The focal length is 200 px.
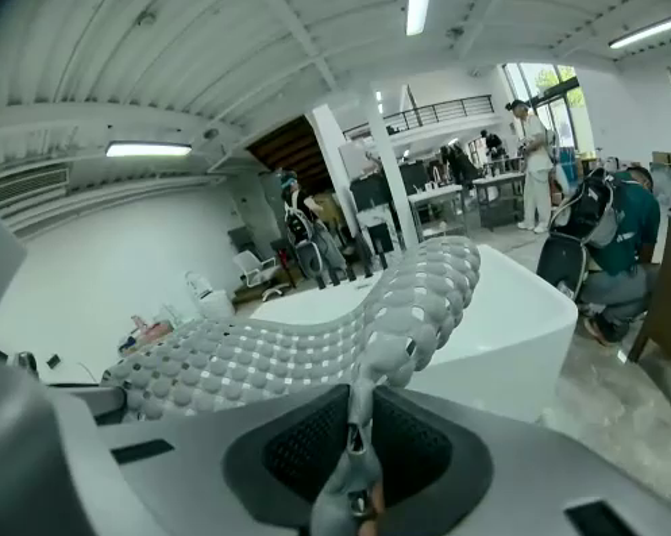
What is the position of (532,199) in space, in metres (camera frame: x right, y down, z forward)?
(2.542, -0.992, 1.921)

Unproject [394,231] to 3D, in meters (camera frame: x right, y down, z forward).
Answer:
(0.792, -0.503, 2.667)

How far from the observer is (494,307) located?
1.772ft

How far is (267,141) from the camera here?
3.549 metres

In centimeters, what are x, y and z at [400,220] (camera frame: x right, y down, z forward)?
(97.5, -73.7, 299.5)

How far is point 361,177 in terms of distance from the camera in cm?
320.0

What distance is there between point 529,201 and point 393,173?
1.961 m

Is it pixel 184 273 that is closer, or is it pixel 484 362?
pixel 484 362

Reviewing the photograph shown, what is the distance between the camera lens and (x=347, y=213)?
11.475ft

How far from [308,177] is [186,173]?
245.0 cm

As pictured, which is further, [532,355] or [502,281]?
[502,281]

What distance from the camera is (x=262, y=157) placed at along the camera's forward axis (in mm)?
3841

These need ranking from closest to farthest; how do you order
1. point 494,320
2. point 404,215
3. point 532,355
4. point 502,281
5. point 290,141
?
point 532,355 → point 494,320 → point 502,281 → point 404,215 → point 290,141

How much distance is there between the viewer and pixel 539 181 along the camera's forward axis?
168.9 cm

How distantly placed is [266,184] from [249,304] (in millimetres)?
2168

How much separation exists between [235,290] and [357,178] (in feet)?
10.514

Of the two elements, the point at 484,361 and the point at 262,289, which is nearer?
the point at 484,361

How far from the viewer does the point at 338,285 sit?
4.032 feet

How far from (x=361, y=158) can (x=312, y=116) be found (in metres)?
1.417

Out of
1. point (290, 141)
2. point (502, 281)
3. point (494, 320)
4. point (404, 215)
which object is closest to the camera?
point (494, 320)

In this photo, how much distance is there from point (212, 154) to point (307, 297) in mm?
3491

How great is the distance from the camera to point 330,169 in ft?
10.579

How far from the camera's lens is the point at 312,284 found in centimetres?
329.1
